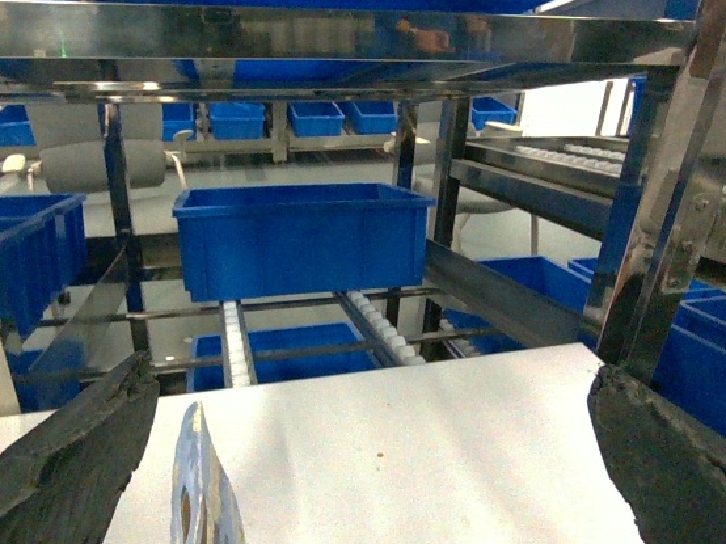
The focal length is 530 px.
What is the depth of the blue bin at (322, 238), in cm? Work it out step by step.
Real span ≈ 42.6 cm
Edge pixels: (181, 245), (425, 234)
Apparent span = √((425 - 181)² + (245 - 234)²) = 244 px
Depth = focal length × real span / apparent span = 530 × 42.6 / 244 = 92.5 cm
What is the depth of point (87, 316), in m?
0.81
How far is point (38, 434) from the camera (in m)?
0.07
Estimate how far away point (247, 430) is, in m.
0.48
